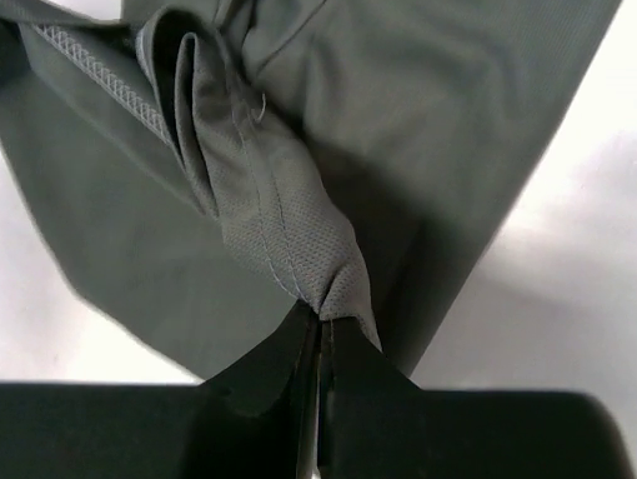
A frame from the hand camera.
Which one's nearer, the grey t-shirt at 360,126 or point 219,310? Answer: the grey t-shirt at 360,126
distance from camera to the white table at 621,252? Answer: approx. 6.5in
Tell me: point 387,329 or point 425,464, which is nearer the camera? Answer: point 425,464
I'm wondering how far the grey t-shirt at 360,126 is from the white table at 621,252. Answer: approx. 4.4in
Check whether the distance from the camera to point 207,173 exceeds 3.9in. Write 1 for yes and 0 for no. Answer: 1
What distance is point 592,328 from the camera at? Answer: approx. 6.9in
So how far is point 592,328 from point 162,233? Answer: approx. 7.8in
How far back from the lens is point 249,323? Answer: approx. 9.7in
